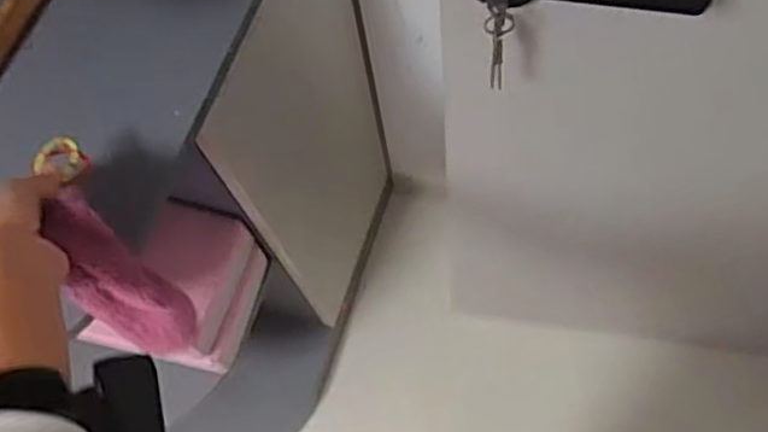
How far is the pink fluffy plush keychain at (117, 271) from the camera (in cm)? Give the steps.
Edge pixels: (41, 207), (185, 349)
Real size ≈ 14.2 cm
Size in the image = √((185 − 41)² + (349 − 207)²) = 202 px
Focal length ≈ 750 px
Depth = focal length × real size ÷ size in the image = 750 × 14.2 ÷ 202 = 52.7 cm
